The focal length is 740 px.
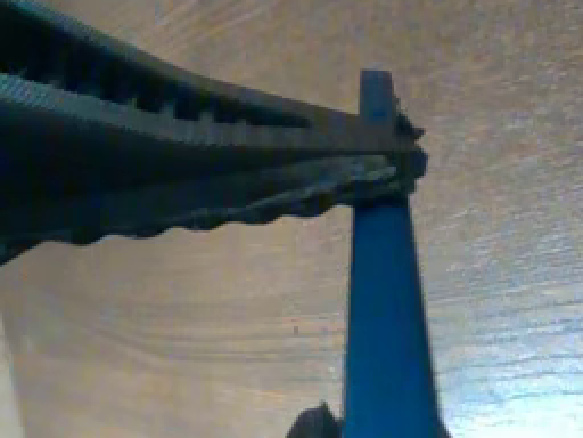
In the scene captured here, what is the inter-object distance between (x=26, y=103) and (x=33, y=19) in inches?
1.50

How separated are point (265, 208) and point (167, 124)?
0.060ft

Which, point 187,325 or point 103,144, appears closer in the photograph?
point 103,144

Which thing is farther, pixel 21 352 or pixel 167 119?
pixel 21 352

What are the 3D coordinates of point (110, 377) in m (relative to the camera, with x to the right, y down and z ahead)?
(-0.131, 0.116, 0.572)

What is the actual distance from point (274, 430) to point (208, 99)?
1.003 feet

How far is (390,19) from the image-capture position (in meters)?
0.267

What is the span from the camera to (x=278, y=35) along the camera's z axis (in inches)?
12.92

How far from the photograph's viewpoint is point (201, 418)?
45.4 centimetres

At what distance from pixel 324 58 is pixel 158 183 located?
23.2 centimetres

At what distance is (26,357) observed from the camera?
757mm

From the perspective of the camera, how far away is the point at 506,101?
0.755 ft

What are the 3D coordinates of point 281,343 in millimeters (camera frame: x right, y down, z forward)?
(-4, 60, 367)

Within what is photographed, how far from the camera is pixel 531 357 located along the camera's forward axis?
239 millimetres

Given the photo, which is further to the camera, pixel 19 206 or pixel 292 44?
pixel 292 44

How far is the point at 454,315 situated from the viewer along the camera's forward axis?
0.871 feet

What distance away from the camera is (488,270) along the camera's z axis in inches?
9.76

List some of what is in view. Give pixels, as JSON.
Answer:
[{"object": "phone", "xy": [388, 366]}]
